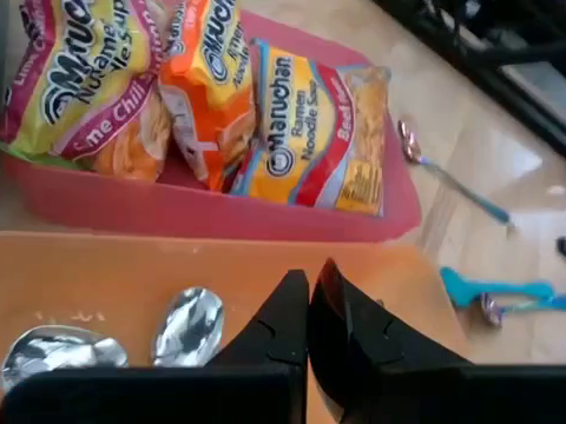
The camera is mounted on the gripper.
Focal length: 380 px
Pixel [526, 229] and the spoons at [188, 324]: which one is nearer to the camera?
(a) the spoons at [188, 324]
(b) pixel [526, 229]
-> (a) the spoons at [188, 324]
